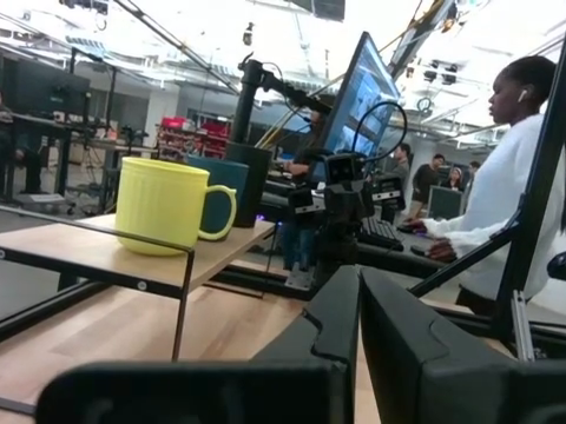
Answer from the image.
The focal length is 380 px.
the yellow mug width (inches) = 3.1
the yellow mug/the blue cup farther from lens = blue cup
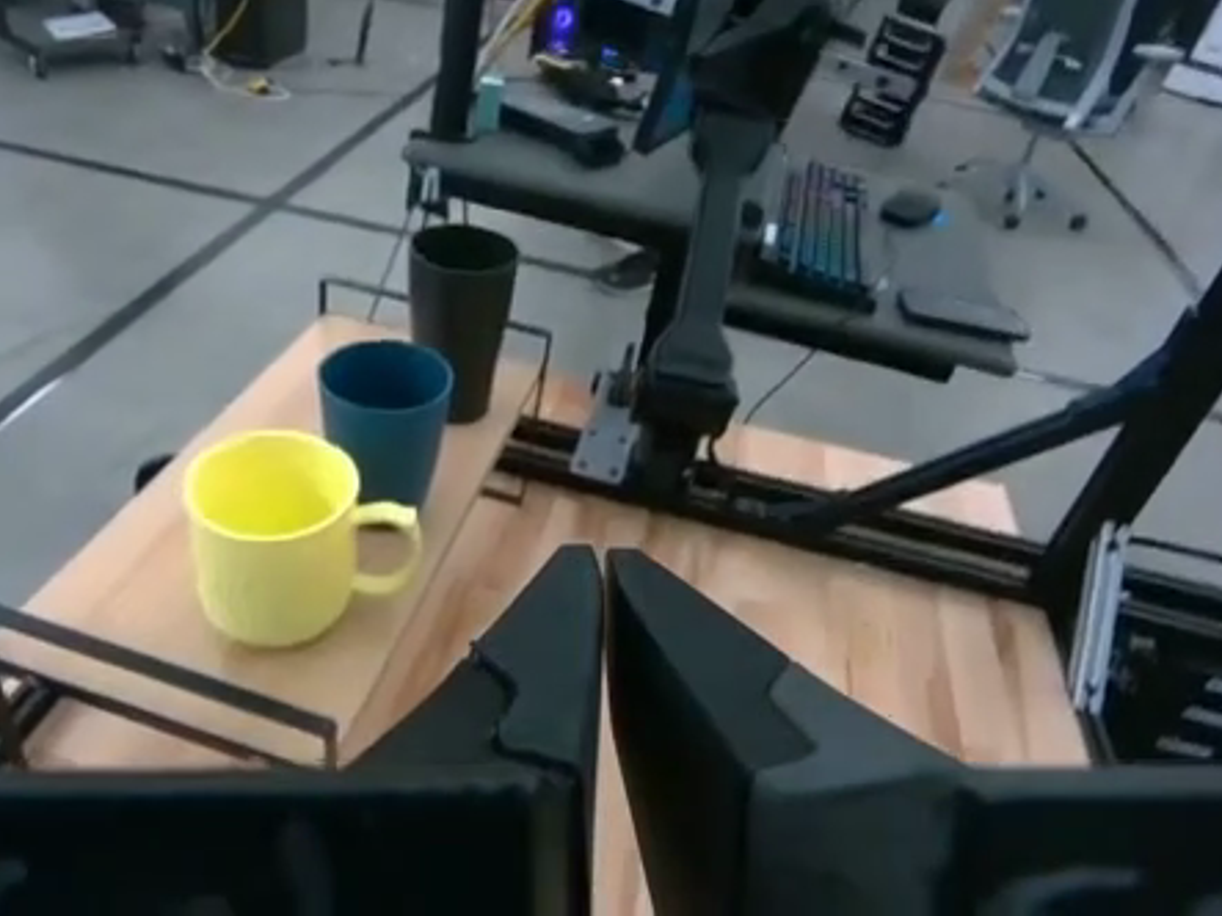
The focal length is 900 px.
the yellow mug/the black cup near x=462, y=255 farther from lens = black cup
